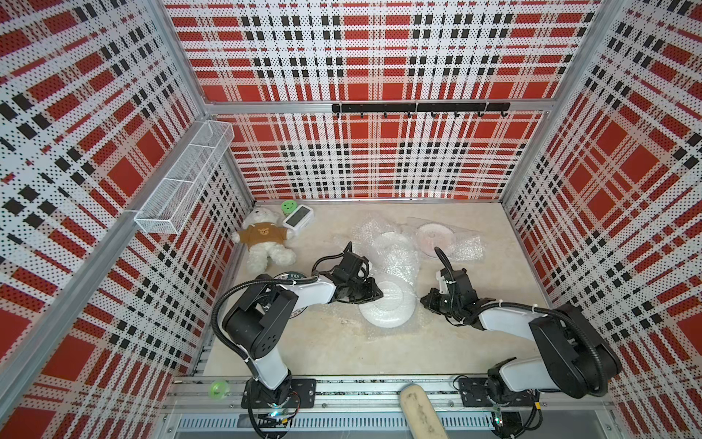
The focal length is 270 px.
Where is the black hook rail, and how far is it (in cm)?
(385, 109), 90.1 cm
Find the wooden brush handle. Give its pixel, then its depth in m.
(423, 420), 0.672 m
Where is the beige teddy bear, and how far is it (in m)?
(266, 238), 1.024 m
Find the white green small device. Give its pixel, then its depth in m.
(295, 221), 1.100 m
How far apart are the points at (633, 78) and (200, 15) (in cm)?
114.3
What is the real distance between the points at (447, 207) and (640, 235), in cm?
66.9
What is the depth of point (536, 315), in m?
0.508
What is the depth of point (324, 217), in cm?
118.5
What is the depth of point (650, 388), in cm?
63.6
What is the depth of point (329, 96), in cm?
90.6
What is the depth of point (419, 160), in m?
1.134
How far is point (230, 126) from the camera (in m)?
0.904
